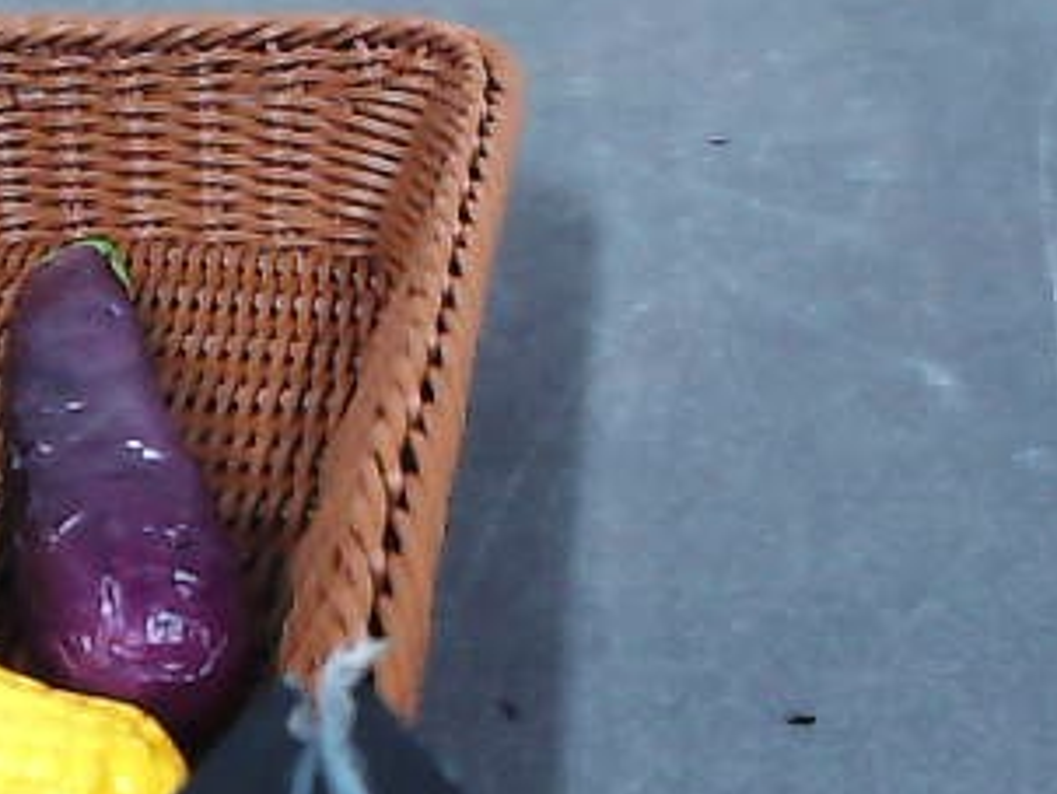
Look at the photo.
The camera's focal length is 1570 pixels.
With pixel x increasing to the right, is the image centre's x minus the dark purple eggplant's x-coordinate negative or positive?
positive

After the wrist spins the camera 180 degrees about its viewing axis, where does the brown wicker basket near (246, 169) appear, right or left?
right

